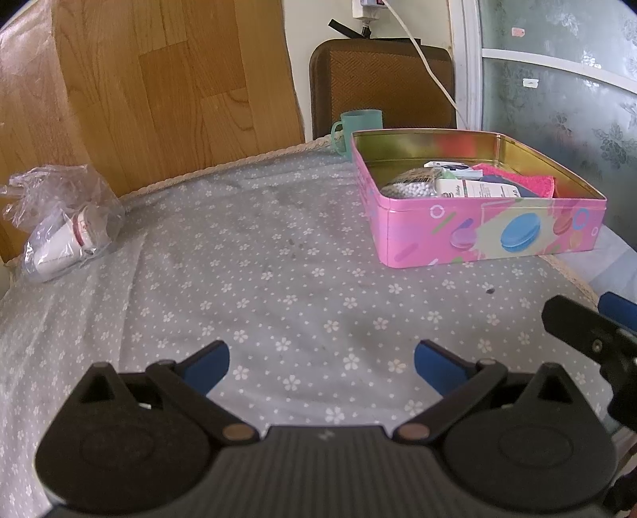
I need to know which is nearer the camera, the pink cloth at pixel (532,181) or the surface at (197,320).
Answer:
That's the surface at (197,320).
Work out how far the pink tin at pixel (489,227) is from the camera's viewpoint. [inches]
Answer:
9.3 in from the camera.
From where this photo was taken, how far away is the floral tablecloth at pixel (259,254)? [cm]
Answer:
Somewhere near 30.5 cm.
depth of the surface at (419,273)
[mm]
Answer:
The surface at (419,273) sits about 253 mm away.
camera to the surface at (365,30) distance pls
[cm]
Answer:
I'd estimate 43.6 cm.
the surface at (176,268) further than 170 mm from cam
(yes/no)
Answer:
Yes
